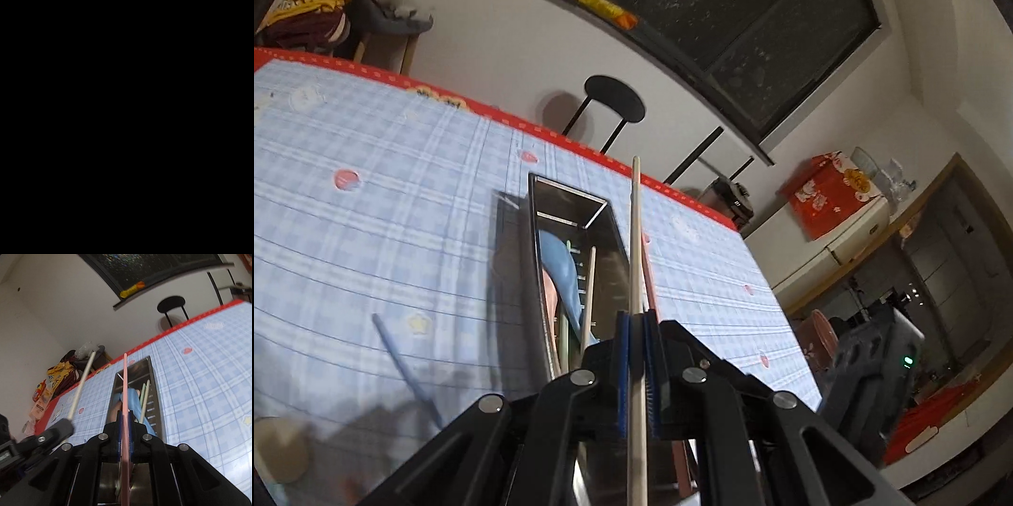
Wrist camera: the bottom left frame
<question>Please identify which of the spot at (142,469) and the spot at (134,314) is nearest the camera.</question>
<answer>The spot at (142,469).</answer>
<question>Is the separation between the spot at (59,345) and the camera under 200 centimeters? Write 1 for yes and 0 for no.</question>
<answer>1</answer>
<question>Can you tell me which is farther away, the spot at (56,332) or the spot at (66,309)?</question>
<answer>The spot at (56,332).</answer>
